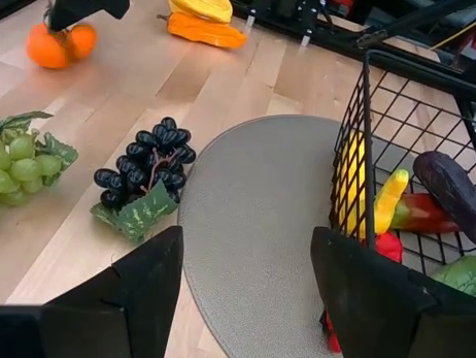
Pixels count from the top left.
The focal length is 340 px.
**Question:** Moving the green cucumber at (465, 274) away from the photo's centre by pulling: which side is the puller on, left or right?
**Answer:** Right

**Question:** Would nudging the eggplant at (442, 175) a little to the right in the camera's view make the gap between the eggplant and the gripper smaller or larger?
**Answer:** Larger

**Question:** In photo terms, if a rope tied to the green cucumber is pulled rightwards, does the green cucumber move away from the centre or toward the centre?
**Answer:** Away from the centre

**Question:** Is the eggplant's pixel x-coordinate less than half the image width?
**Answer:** No

